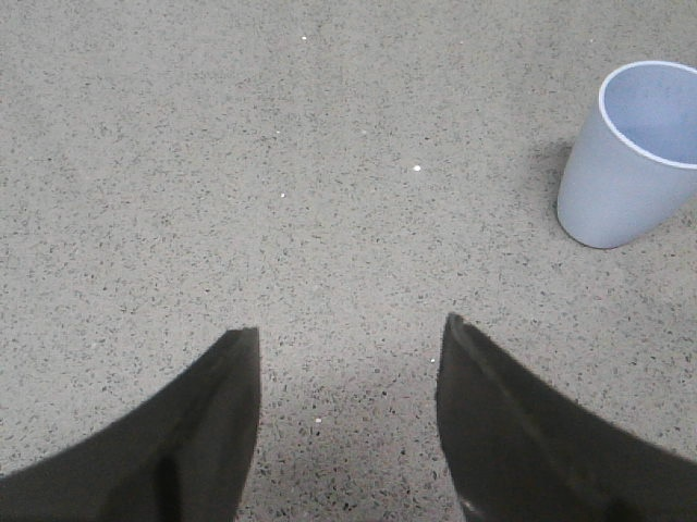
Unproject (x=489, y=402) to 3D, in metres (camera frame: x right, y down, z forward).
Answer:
(0.024, 0.028, 0.090)

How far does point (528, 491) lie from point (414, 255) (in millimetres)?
285

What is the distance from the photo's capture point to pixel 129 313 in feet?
1.103

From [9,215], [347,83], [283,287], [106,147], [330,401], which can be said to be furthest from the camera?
[347,83]

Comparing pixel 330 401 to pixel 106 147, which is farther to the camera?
pixel 106 147

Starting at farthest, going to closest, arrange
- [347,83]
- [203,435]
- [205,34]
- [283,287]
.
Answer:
1. [205,34]
2. [347,83]
3. [283,287]
4. [203,435]

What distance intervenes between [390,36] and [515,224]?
21.2 centimetres

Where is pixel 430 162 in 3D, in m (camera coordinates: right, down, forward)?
(0.061, -0.056, 0.402)

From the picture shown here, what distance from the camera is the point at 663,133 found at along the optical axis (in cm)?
33.2

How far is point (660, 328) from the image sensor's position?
1.098ft

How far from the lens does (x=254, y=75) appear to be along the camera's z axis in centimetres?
44.7

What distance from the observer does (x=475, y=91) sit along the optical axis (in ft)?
1.445

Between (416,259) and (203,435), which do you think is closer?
(203,435)

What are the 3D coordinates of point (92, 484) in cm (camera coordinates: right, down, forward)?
(-3.0, 2.9, 6.3)

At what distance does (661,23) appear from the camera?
1.599ft

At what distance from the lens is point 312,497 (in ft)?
0.932

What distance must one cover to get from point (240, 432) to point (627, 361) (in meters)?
0.295

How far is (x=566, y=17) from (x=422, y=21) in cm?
13.2

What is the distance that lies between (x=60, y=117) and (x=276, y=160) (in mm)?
175

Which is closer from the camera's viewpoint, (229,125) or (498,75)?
(229,125)

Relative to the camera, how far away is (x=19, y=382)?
313 millimetres

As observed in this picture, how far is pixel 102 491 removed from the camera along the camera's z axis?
62mm

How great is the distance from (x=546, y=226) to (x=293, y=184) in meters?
0.181
